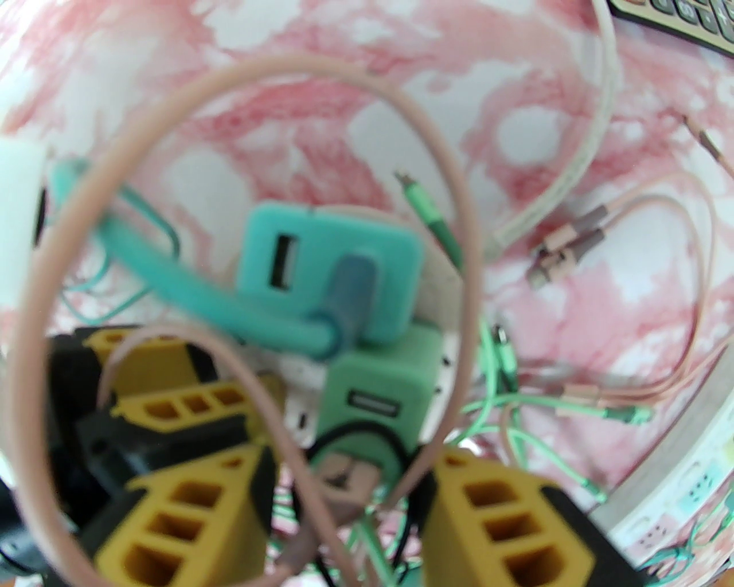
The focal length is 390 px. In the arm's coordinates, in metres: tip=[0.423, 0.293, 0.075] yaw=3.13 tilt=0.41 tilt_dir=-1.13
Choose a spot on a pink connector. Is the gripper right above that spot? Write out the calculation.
Pink connector: at (343, 475)
Where the gripper would land: (352, 468)
Error right in the image ≈ 0.000 m
Error up in the image ≈ 0.008 m
Image right, in the arm's axes = (cos(yaw), sin(yaw)) = (cos(3.13), sin(3.13)) = (-1.000, 0.012)
Image up, in the arm's axes = (-sin(yaw), cos(yaw)) = (-0.012, -1.000)
Move = error right × image right + error up × image up = 0.000 × (-1.000, 0.012) + 0.008 × (-0.012, -1.000) = (0.000, -0.008) m
Goal = tip + move = (0.423, 0.293) + (0.000, -0.008) = (0.423, 0.285) m
Length of the move = √(0.000² + (-0.008)²) = 0.008 m
Lined up (within 0.02 m)? 0.008 < 0.02, so yes
